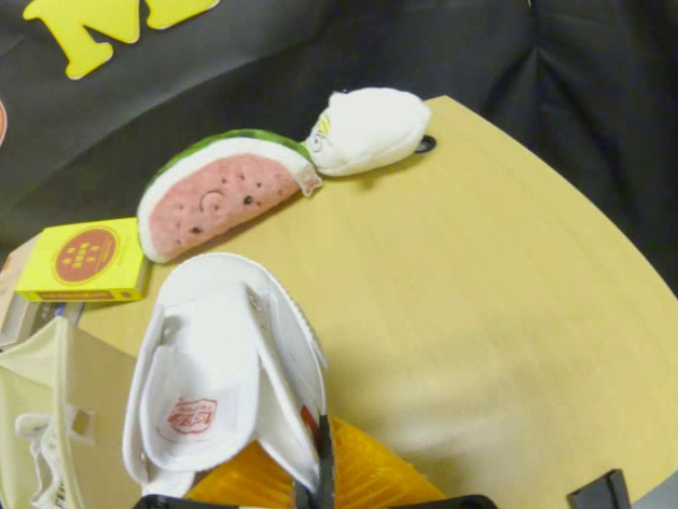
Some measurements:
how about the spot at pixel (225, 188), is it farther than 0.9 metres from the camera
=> No.
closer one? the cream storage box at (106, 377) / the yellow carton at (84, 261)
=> cream storage box
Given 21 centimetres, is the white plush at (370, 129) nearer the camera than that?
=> No.
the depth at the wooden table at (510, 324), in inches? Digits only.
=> 12.6
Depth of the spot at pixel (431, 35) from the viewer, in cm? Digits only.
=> 62.0
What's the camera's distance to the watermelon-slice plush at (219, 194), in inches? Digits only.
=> 18.0
